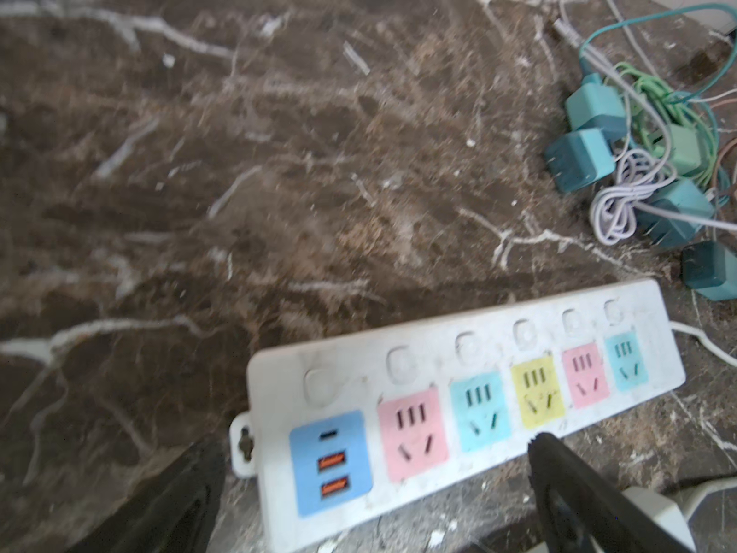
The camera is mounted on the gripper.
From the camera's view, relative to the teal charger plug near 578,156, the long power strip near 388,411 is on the left.
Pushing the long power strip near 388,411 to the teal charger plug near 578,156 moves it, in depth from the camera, farther
